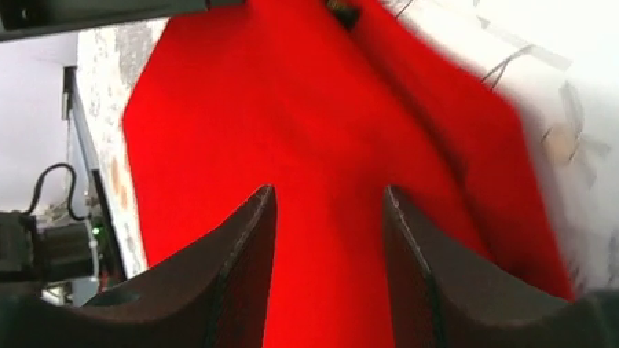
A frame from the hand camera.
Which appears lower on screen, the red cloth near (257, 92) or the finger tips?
The finger tips are lower in the image.

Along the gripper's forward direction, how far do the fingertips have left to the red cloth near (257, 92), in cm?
About 6.9 centimetres.

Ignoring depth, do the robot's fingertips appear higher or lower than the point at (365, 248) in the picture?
In the picture, the robot's fingertips appear higher than the point at (365, 248).

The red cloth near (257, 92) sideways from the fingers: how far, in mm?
29 millimetres to the left to line up with the red cloth near (257, 92).

